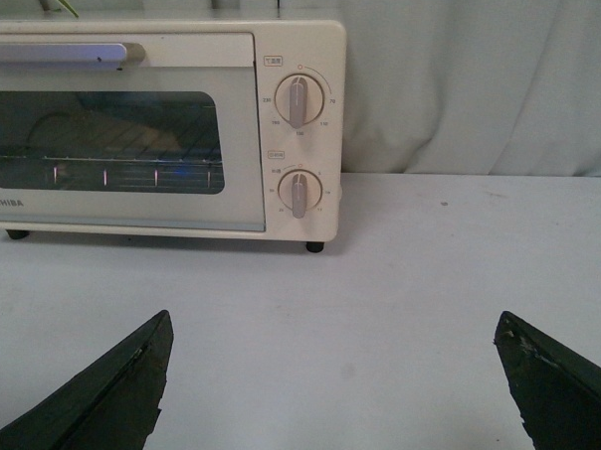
Q: Are the camera and point (405, 383) separated by more than 40 centimeters?
A: Nope
Q: How far is the pale curtain at (473, 78) from where the picture was taken?
A: 47.0 centimeters
Q: distance point (182, 217) and the pale curtain at (473, 78)
A: 36.9 centimeters
Q: what is distance of point (565, 146) to the camera
A: 51.9 centimeters
Q: Estimate depth: point (102, 414).
A: 6.8 centimeters
